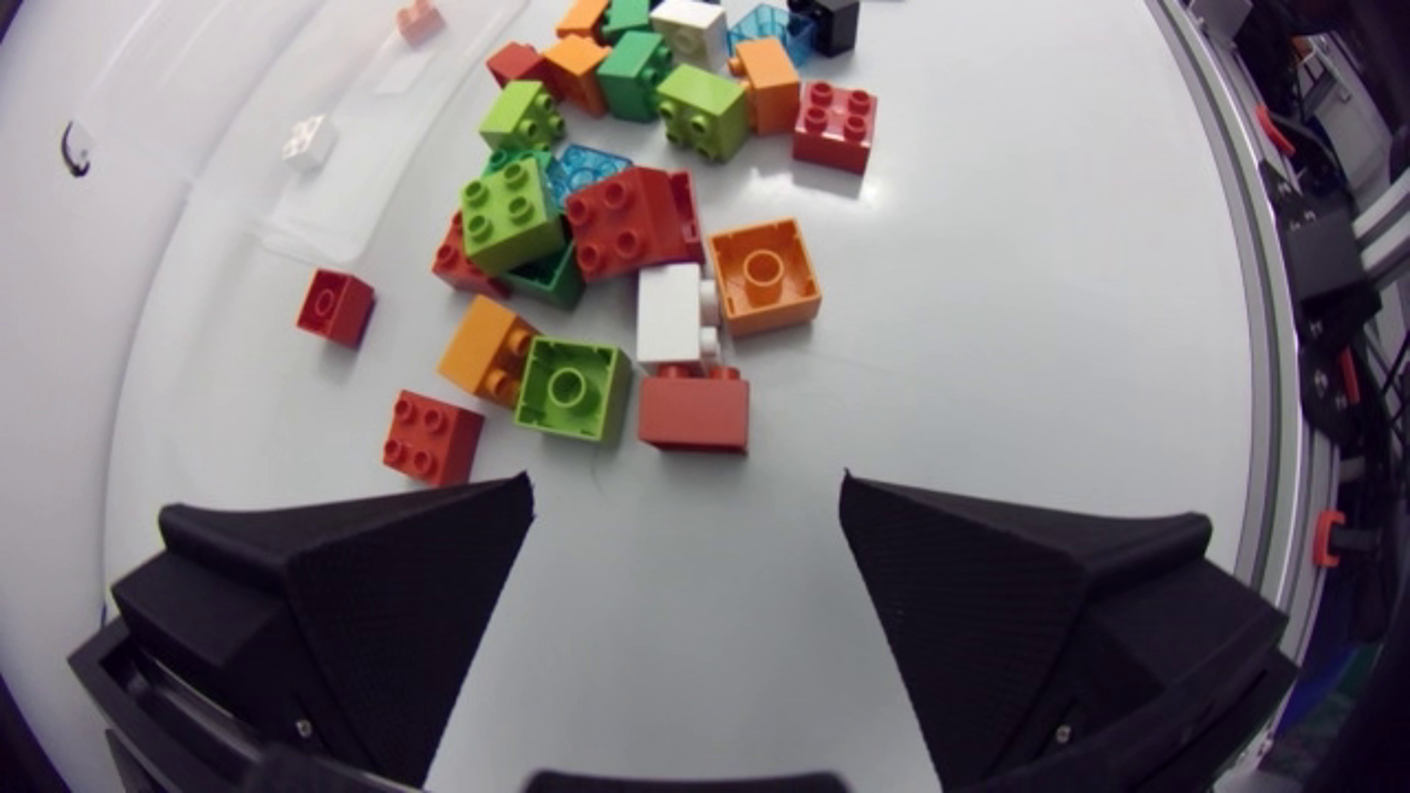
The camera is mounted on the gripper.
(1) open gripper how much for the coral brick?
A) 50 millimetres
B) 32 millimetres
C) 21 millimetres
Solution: C)
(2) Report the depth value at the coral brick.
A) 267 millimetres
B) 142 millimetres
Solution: B)
